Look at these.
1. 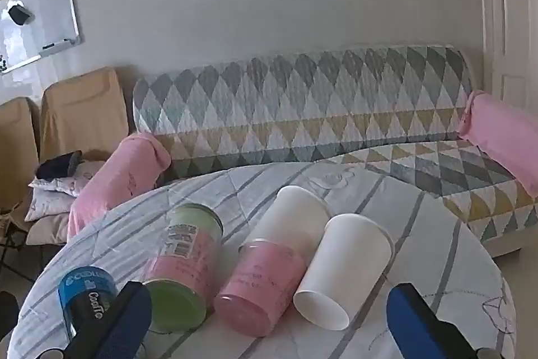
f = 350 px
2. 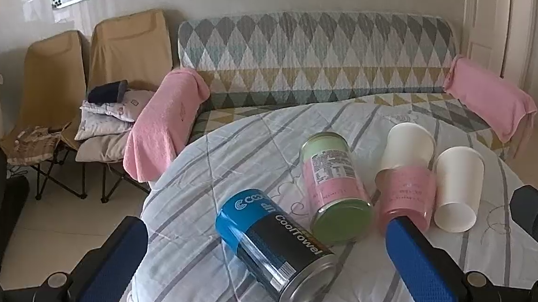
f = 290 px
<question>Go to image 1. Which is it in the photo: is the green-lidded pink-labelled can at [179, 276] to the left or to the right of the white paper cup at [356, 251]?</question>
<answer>Left</answer>
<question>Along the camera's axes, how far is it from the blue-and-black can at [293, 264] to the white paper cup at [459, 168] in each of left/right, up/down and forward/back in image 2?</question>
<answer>8.0 inches right / 2.4 inches up / 2.9 inches forward</answer>
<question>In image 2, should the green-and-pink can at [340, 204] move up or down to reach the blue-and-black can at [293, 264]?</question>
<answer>Down</answer>
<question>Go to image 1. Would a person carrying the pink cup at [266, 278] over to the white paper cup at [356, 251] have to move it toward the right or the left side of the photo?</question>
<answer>Right</answer>
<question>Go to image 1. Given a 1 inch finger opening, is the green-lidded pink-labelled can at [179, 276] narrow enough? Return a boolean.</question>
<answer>False</answer>
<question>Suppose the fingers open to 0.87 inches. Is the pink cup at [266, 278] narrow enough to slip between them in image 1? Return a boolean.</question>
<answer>False</answer>
